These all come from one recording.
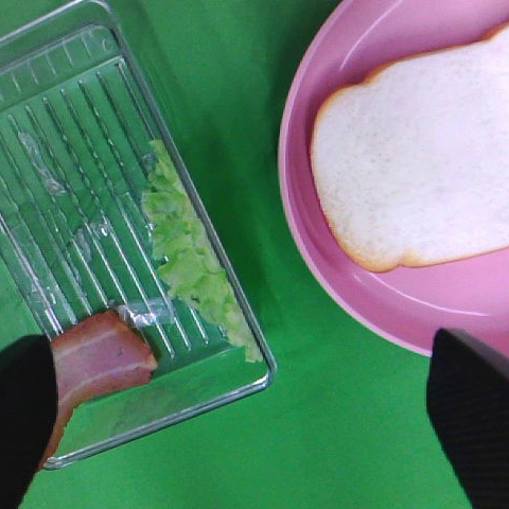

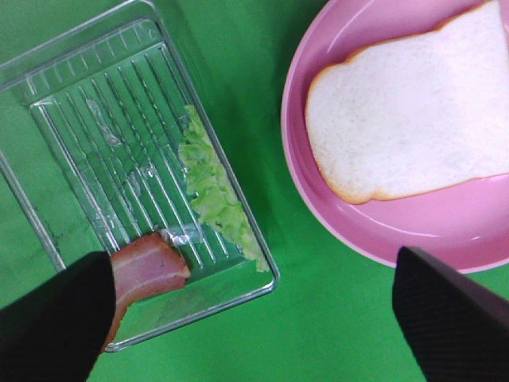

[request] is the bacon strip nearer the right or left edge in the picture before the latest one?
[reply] Left
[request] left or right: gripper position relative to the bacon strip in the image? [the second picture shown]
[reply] Right
